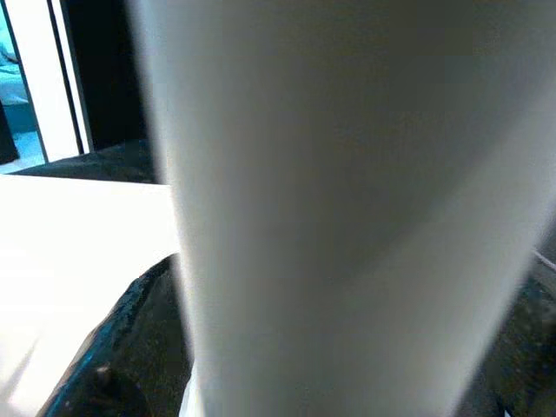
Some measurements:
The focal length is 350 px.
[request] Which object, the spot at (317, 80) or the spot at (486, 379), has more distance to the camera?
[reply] The farther one is the spot at (486, 379).
